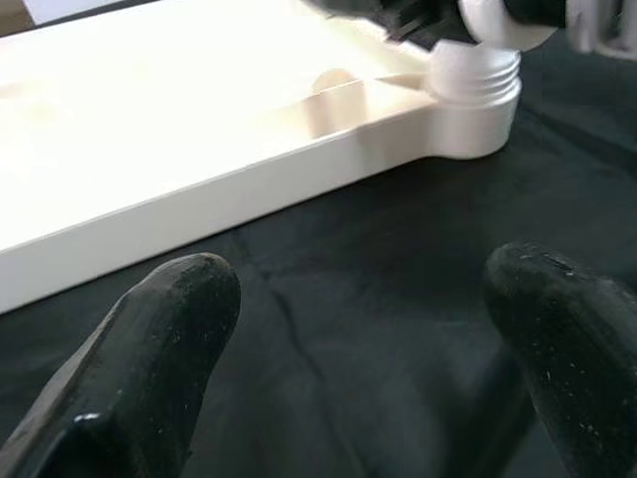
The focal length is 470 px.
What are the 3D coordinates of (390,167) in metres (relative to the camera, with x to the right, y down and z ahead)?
(0.040, -0.040, 0.262)

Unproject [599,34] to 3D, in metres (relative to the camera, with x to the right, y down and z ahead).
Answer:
(0.084, -0.061, 0.139)

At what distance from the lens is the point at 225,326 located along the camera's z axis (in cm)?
9.3

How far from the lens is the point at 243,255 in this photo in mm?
237

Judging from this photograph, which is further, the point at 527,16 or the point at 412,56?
the point at 412,56

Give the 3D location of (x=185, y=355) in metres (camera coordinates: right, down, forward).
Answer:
(-0.020, 0.018, 0.072)

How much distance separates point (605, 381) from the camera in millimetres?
65

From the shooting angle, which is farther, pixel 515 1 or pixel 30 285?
pixel 30 285

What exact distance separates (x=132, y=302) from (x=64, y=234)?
153mm

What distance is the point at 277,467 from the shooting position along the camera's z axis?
0.521ft

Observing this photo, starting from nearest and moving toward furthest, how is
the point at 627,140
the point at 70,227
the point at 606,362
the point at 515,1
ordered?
the point at 606,362 < the point at 515,1 < the point at 70,227 < the point at 627,140

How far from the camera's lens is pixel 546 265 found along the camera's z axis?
0.082 metres

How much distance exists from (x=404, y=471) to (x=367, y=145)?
155 mm

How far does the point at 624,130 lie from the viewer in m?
0.270

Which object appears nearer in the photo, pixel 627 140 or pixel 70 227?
pixel 70 227

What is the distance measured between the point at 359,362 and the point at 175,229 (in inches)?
4.23

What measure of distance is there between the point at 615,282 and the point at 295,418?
12.5 centimetres

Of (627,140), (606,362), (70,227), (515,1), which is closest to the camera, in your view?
(606,362)

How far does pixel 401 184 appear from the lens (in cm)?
25.8

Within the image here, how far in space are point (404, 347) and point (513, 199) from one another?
0.106m

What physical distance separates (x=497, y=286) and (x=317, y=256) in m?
0.136

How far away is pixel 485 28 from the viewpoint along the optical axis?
15.6cm

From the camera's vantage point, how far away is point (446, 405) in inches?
6.60
